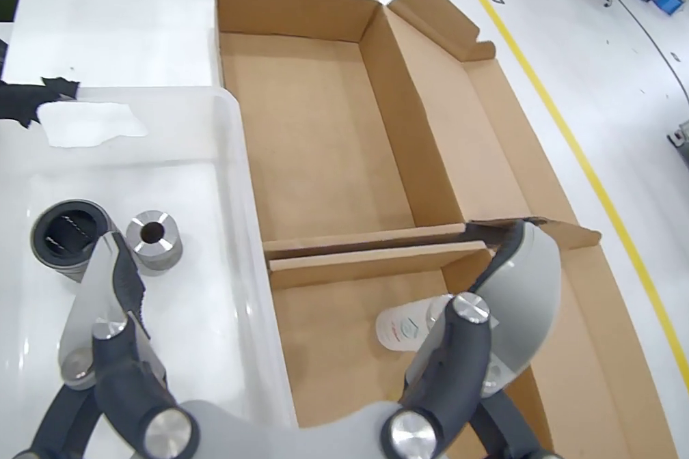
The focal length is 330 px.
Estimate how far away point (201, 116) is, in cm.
28.6
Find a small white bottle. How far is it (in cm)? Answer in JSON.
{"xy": [402, 328], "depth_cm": 27.0}
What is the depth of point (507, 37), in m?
1.79
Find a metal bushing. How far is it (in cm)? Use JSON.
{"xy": [65, 233], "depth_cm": 24.7}
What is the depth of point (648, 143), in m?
1.86
